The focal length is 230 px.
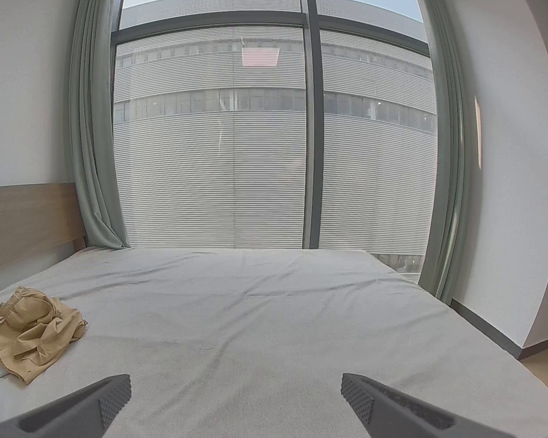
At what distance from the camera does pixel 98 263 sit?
0.98m

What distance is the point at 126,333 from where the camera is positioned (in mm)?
471

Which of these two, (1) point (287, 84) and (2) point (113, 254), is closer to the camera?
(2) point (113, 254)

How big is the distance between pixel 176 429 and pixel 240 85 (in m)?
1.77

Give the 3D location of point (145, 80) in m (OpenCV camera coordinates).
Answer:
(-0.871, -1.045, 1.390)

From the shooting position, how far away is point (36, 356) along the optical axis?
0.924 ft

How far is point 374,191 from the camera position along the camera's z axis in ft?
5.09

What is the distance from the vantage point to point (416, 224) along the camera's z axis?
1.61 meters

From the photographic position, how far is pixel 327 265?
117.5 centimetres

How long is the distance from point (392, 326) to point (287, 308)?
1.079ft

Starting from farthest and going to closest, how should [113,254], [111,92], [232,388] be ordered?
[111,92], [113,254], [232,388]

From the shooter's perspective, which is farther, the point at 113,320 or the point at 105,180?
the point at 105,180

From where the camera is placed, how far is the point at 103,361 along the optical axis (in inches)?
14.00

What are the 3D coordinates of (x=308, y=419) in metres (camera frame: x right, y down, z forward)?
(0.072, 0.326, 0.290)

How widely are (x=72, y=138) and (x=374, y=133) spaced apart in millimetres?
1993

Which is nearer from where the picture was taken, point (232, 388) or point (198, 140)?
point (232, 388)

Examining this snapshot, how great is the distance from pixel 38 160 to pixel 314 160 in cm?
171.9

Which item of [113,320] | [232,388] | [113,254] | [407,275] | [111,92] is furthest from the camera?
[407,275]

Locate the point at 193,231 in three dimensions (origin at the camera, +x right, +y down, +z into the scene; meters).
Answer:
(-0.560, 0.076, 1.521)

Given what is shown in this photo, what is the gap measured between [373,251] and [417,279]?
50.4 centimetres

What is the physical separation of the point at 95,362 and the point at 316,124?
156.5 cm

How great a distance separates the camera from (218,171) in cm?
152.0

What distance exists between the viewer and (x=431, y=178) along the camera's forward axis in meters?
1.58
